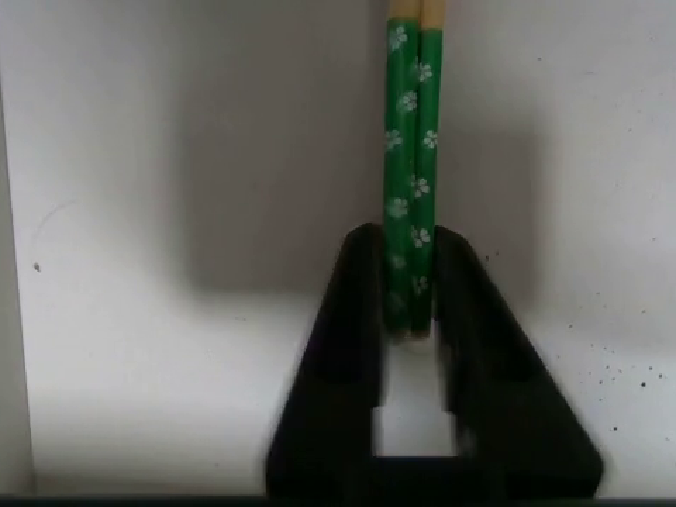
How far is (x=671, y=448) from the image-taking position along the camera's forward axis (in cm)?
14.8

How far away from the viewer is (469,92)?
0.417ft

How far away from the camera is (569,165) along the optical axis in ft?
0.421

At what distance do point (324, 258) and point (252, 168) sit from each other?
33 mm

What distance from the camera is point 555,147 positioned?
12.8cm

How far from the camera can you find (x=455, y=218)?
5.21 inches

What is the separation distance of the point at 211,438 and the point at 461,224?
0.351 feet

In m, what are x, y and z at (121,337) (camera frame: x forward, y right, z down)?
(0.147, -0.067, 0.026)

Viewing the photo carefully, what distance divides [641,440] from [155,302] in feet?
0.542

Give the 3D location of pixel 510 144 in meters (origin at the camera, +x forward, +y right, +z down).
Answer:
(0.128, 0.050, -0.031)

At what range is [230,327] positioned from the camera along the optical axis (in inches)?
5.75

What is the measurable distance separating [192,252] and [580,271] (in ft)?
0.385

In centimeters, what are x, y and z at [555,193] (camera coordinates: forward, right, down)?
(13.1, 6.4, -1.8)

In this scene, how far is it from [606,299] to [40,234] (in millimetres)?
170

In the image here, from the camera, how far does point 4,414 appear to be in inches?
5.63

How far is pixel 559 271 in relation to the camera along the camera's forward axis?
13.5 cm

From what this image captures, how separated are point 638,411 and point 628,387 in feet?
0.033

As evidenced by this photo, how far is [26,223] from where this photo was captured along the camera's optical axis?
13.9 cm
